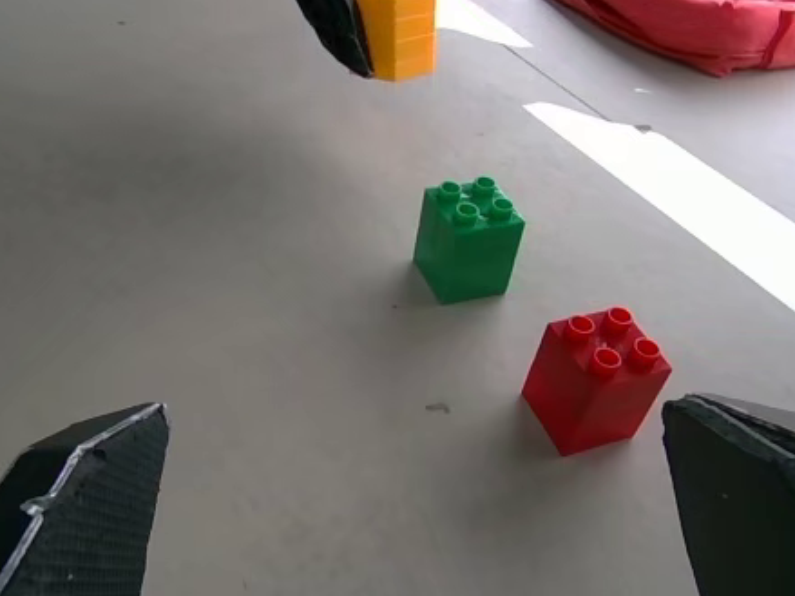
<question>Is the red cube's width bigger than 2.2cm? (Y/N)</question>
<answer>Y</answer>
